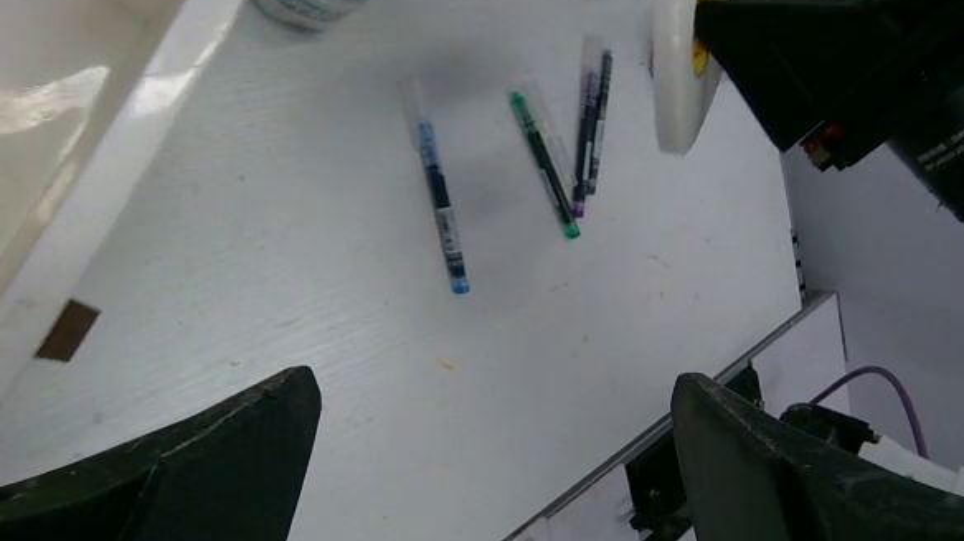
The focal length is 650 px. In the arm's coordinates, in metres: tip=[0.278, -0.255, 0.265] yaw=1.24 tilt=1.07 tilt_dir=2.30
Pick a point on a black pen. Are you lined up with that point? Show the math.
Black pen: at (606, 56)
Where the gripper would land if lowered straight down: (195, 338)
Offset right in the image ≈ 0.294 m
Offset up in the image ≈ 0.212 m
Image right, in the arm's axes = (cos(yaw), sin(yaw)) = (cos(1.24), sin(1.24)) = (0.325, 0.946)
Image up, in the arm's axes = (-sin(yaw), cos(yaw)) = (-0.946, 0.325)
Move = offset right × image right + offset up × image up = 0.294 × (0.325, 0.946) + 0.212 × (-0.946, 0.325) = (-0.105, 0.347) m
New position = tip + move = (0.278, -0.255) + (-0.105, 0.347) = (0.173, 0.092) m
Length of the move = √((-0.105)² + 0.347²) = 0.363 m
Lined up (within 0.02 m)? 0.363 ≥ 0.02, so no
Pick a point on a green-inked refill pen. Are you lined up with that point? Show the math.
Green-inked refill pen: at (519, 103)
Where the gripper would land if lowered straight down: (195, 338)
Offset right in the image ≈ 0.208 m
Offset up in the image ≈ 0.159 m
Image right, in the arm's axes = (cos(yaw), sin(yaw)) = (cos(1.24), sin(1.24)) = (0.325, 0.946)
Image up, in the arm's axes = (-sin(yaw), cos(yaw)) = (-0.946, 0.325)
Move = offset right × image right + offset up × image up = 0.208 × (0.325, 0.946) + 0.159 × (-0.946, 0.325) = (-0.083, 0.248) m
New position = tip + move = (0.278, -0.255) + (-0.083, 0.248) = (0.195, -0.007) m
Length of the move = √((-0.083)² + 0.248²) = 0.262 m
Lined up (within 0.02 m)? 0.262 ≥ 0.02, so no
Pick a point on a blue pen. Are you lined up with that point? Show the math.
Blue pen: at (413, 91)
Where the gripper would land if lowered straight down: (195, 338)
Offset right in the image ≈ 0.124 m
Offset up in the image ≈ 0.150 m
Image right, in the arm's axes = (cos(yaw), sin(yaw)) = (cos(1.24), sin(1.24)) = (0.325, 0.946)
Image up, in the arm's axes = (-sin(yaw), cos(yaw)) = (-0.946, 0.325)
Move = offset right × image right + offset up × image up = 0.124 × (0.325, 0.946) + 0.150 × (-0.946, 0.325) = (-0.102, 0.166) m
New position = tip + move = (0.278, -0.255) + (-0.102, 0.166) = (0.176, -0.089) m
Length of the move = √((-0.102)² + 0.166²) = 0.195 m
Lined up (within 0.02 m)? 0.195 ≥ 0.02, so no
